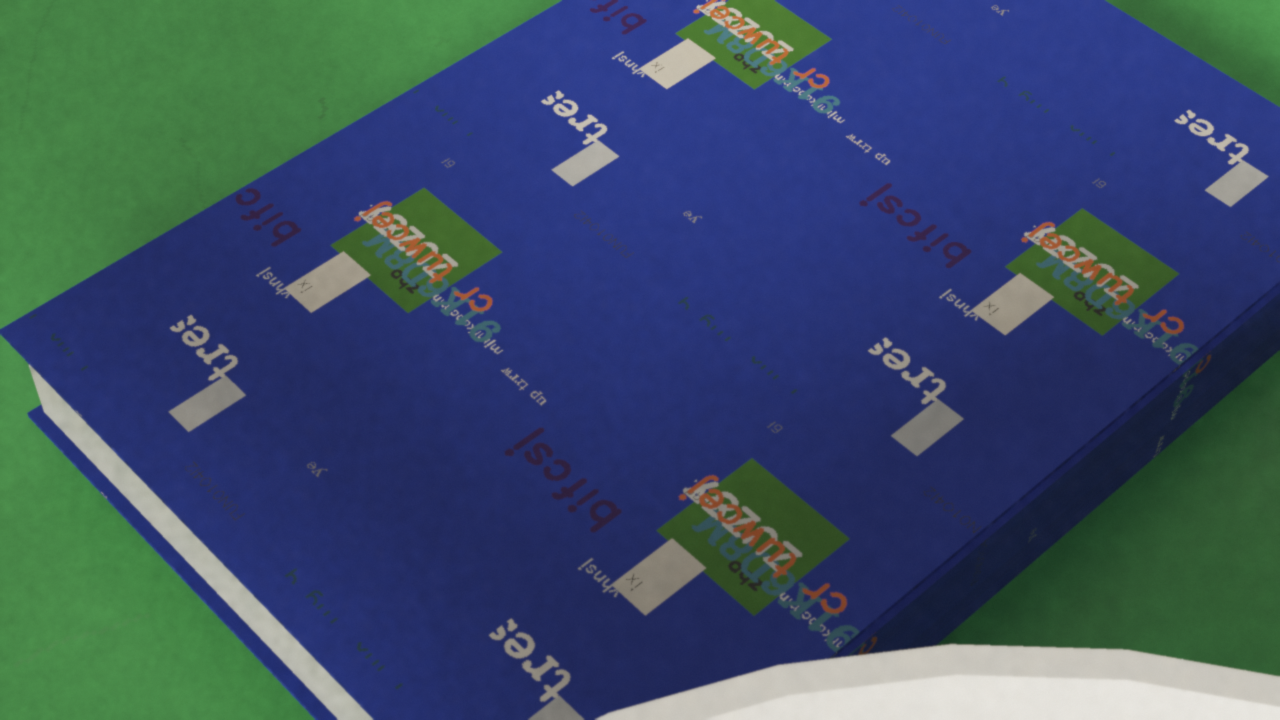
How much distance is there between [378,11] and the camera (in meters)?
0.38

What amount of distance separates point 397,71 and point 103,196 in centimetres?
5.5

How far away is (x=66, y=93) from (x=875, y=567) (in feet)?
0.56

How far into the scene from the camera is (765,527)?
0.28 m

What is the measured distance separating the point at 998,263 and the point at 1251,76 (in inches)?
3.38

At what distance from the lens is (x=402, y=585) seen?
27.1 centimetres

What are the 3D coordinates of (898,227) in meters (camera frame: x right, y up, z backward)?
(0.039, 0.020, -0.313)

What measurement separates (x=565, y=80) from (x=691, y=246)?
4.1cm

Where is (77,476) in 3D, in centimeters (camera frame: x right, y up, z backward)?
(-8.2, -1.7, -30.7)

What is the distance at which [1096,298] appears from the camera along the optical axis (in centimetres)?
30.4

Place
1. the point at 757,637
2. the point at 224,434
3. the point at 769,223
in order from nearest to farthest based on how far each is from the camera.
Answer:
the point at 757,637 → the point at 224,434 → the point at 769,223

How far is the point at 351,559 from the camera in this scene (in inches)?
10.76

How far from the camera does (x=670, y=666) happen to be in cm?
26.3

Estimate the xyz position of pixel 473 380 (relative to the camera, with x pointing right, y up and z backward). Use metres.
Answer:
(-0.023, -0.003, -0.293)

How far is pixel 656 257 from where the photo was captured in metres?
0.31

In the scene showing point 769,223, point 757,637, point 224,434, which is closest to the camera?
point 757,637

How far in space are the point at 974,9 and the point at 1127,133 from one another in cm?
3.6

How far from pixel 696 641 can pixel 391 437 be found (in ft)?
0.17

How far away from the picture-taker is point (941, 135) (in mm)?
326

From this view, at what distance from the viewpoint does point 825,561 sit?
0.898 ft

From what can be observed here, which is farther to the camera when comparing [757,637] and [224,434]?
[224,434]

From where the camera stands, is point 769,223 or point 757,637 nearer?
point 757,637
